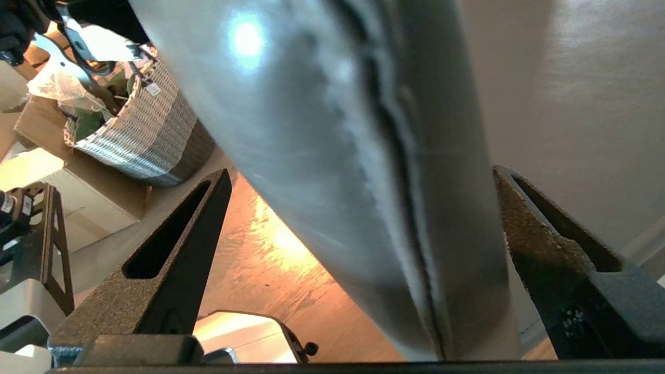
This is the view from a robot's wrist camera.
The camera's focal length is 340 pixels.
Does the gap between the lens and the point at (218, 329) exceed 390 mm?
Yes
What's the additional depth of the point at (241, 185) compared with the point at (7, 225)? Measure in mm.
Roughly 713 mm
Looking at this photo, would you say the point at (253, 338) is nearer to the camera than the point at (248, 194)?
Yes
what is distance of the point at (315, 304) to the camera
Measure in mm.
Roughly 830 mm
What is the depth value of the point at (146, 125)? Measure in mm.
Roughly 1007 mm
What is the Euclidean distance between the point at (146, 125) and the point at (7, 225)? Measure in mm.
Roughly 614 mm
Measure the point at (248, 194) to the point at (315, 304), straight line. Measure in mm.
Roughly 478 mm
